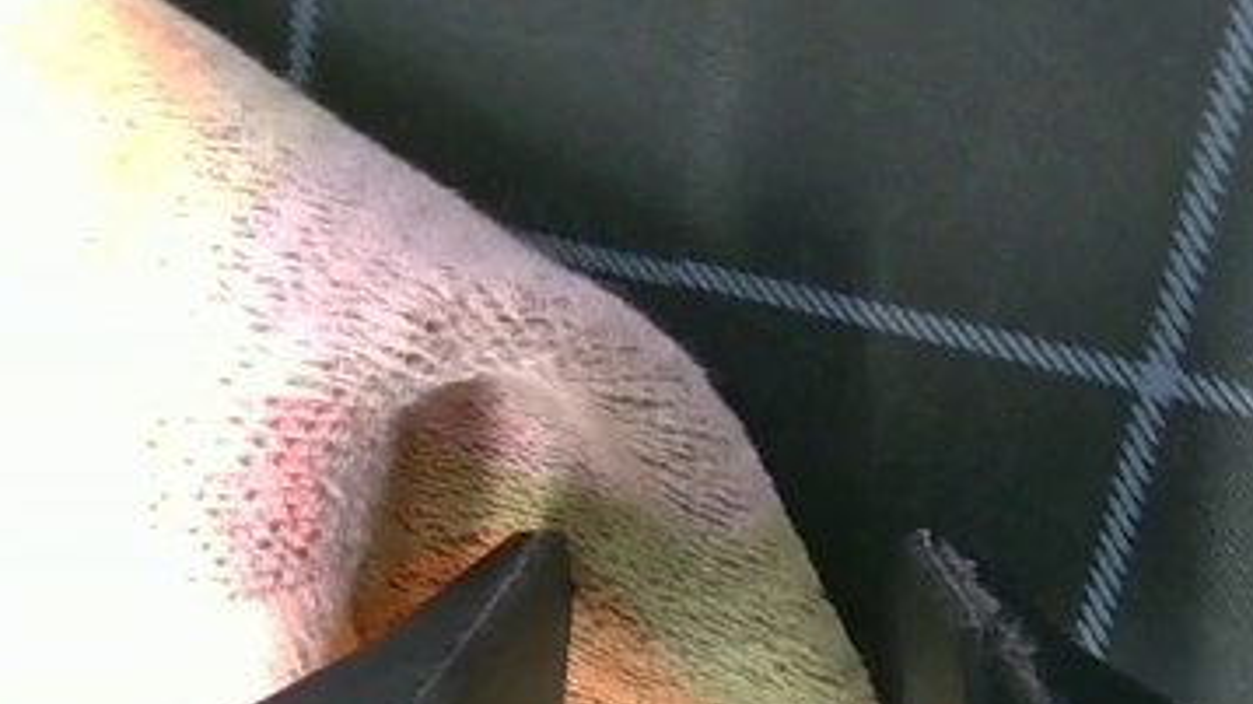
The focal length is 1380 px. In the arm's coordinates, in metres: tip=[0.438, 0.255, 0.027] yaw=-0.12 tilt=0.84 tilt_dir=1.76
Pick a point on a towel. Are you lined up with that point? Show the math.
Towel: at (92, 383)
Spot straight below the gripper: (728, 580)
Offset right in the picture ≈ -0.057 m
Offset up in the picture ≈ 0.022 m
Picture right, in the arm's axes = (cos(yaw), sin(yaw)) = (cos(-0.12), sin(-0.12)) = (0.993, -0.120)
Picture up, in the arm's axes = (-sin(yaw), cos(yaw)) = (0.120, 0.993)
Move = offset right × picture right + offset up × picture up = -0.057 × (0.993, -0.120) + 0.022 × (0.120, 0.993) = (-0.054, 0.029) m
Goal = tip + move = (0.438, 0.255) + (-0.054, 0.029) = (0.384, 0.284) m
Distance to move = √((-0.054)² + 0.029²) = 0.061 m
Lined up (within 0.02 m)? 0.061 ≥ 0.02, so no
